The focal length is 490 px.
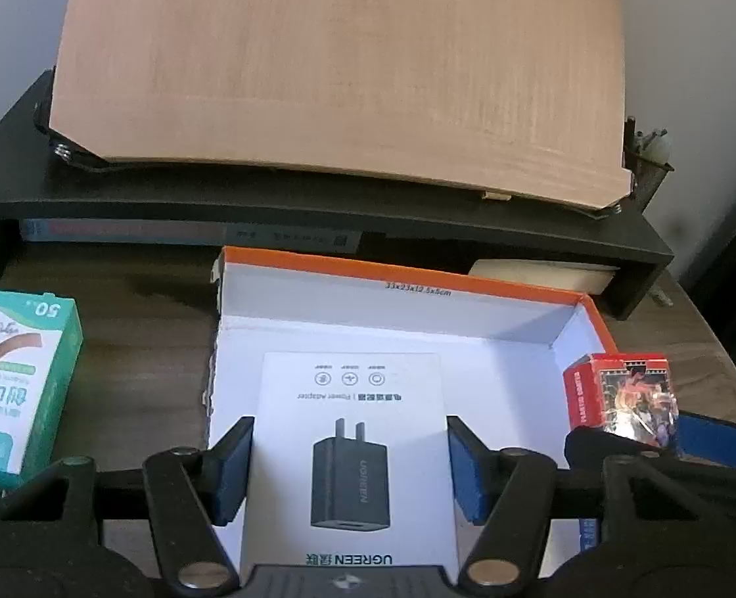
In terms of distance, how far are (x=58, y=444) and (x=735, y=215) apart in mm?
940

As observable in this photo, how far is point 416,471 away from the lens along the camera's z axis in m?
0.125

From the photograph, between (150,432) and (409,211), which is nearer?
(150,432)

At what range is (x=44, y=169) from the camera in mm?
212

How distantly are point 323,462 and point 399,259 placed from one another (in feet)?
0.777

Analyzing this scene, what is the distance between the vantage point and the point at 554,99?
30.4 centimetres

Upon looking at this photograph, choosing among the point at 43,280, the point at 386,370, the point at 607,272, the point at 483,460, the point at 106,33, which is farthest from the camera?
the point at 607,272

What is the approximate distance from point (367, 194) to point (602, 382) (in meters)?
0.153

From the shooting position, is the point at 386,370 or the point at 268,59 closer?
the point at 386,370

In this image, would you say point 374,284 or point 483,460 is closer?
point 483,460

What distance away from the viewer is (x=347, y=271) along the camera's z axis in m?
0.263

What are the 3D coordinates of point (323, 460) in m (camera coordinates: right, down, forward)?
(-0.012, 0.043, 0.126)

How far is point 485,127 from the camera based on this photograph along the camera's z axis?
292mm

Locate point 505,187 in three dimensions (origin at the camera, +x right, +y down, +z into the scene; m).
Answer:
(0.085, -0.069, 0.289)

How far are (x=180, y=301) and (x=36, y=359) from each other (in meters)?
0.101

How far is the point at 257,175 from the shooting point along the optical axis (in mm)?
247

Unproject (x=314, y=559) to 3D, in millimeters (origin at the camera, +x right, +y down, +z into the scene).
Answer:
(-13, 63, 107)

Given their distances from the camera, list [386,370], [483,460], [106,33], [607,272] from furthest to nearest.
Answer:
1. [607,272]
2. [106,33]
3. [386,370]
4. [483,460]

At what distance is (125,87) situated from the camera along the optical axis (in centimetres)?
22.0

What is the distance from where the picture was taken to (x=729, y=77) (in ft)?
1.542

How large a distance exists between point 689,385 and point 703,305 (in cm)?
47.6

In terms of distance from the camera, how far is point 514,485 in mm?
87

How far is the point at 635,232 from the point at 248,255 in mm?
283
